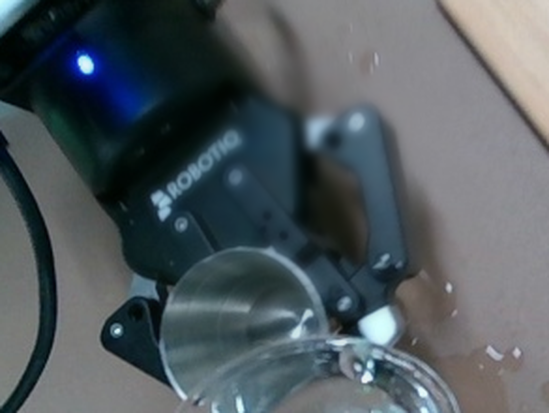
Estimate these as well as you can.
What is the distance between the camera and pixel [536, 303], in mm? Approximately 281mm
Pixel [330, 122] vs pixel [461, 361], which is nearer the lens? Pixel [330, 122]
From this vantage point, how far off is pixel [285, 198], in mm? Approximately 246mm
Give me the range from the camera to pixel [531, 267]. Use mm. Approximately 284mm
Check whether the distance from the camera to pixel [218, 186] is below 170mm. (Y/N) N
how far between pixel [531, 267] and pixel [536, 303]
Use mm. Approximately 15mm
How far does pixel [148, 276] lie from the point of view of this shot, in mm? Approximately 267mm
